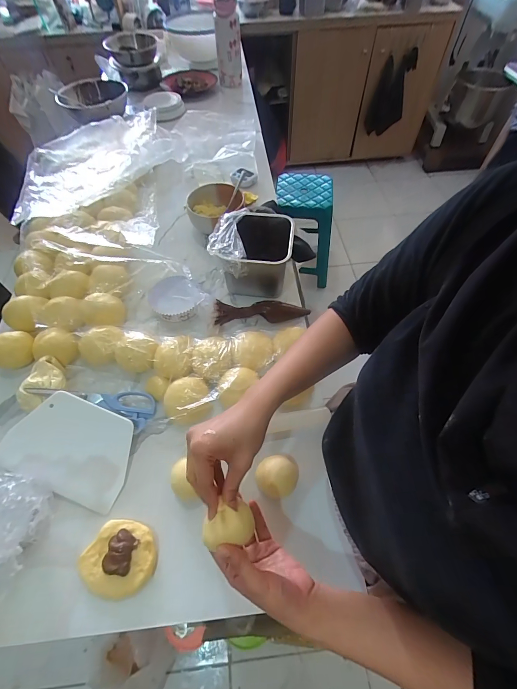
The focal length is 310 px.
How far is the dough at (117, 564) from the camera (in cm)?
40.5
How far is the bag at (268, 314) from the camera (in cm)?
60.7
